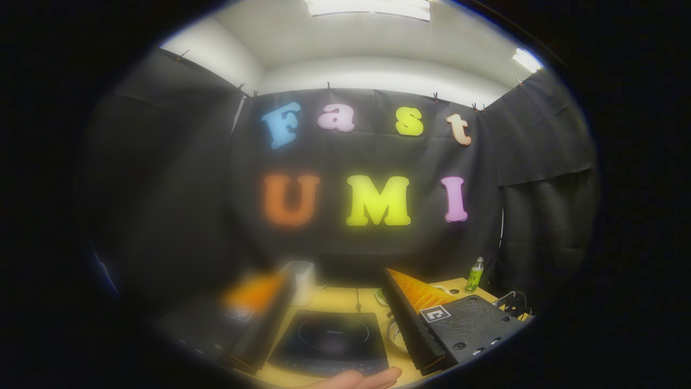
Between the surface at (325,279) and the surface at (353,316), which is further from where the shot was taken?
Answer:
The more distant is the surface at (325,279).
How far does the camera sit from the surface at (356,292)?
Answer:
About 0.722 m from the camera.
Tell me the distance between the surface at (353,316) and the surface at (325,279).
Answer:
0.407 m
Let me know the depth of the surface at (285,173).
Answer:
Somewhere near 0.941 m.
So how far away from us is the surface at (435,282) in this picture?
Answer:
Its depth is about 0.798 m.
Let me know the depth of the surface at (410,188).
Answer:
It's 0.935 m away.
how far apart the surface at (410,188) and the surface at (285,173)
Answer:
Roughly 0.722 m.
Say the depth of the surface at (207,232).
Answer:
The depth is 0.709 m.
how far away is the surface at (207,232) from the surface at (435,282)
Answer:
The distance is about 1.336 m.
